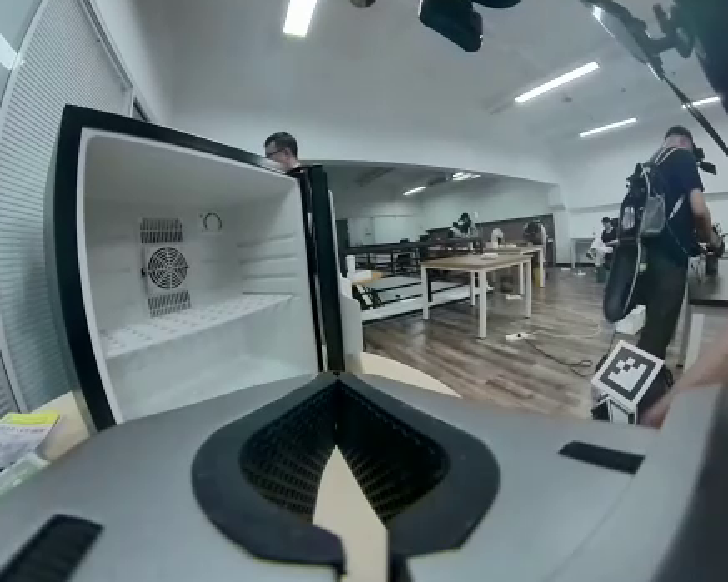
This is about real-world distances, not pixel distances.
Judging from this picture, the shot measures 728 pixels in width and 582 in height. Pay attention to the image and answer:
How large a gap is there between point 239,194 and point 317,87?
10.055 feet

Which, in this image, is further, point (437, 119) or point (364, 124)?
point (437, 119)

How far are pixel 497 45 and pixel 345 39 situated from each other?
2.077m

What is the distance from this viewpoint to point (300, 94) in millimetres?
2401

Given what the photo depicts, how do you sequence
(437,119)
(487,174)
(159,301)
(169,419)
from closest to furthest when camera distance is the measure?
(169,419)
(159,301)
(437,119)
(487,174)

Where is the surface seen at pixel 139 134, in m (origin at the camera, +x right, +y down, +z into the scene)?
(-0.247, -0.167, 0.179)

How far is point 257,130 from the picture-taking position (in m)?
2.336

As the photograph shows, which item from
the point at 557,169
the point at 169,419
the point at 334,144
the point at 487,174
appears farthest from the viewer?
the point at 557,169

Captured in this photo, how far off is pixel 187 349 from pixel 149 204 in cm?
30.6

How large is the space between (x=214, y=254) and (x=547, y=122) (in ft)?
22.006

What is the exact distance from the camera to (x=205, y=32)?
144.3 centimetres

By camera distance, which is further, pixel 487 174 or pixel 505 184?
pixel 505 184

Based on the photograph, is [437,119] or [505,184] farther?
[505,184]

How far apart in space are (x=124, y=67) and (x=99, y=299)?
183.1cm

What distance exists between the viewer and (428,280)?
342.5 cm

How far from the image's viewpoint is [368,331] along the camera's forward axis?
310.0 cm

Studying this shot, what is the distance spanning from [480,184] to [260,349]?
5910 millimetres

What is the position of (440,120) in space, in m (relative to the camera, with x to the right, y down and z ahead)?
(1.264, -2.575, 3.331)

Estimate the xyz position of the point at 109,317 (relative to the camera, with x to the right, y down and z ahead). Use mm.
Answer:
(-420, 62, 302)

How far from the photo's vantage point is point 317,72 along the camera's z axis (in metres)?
2.384

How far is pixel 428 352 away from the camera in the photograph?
2.450m

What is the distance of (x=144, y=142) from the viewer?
18.8 centimetres

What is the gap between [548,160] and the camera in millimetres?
4759
